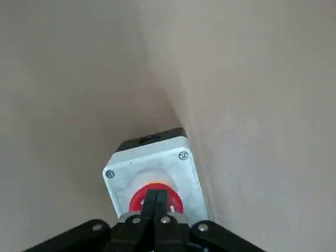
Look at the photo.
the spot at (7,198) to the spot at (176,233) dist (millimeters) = 244
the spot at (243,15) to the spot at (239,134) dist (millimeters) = 111
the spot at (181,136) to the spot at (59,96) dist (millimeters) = 129
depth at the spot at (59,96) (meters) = 0.227
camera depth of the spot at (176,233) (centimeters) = 9.7
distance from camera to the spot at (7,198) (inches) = 10.0
